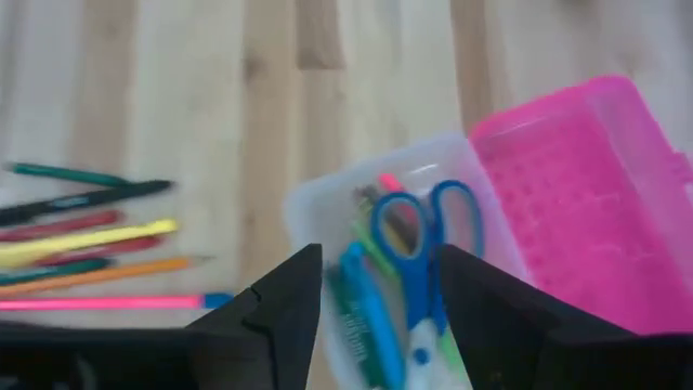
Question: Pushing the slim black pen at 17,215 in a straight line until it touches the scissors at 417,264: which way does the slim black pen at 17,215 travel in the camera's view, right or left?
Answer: Right.

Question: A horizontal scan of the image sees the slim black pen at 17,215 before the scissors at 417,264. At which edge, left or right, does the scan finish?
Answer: Right.

